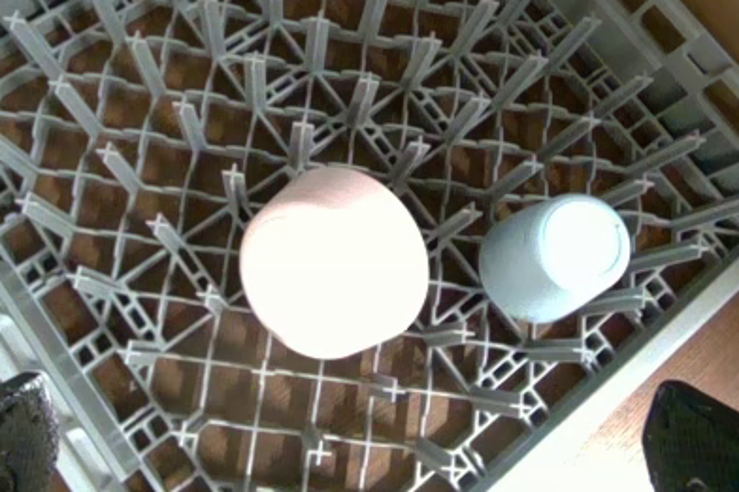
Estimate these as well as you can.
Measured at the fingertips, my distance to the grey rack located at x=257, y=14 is 43.8 centimeters.
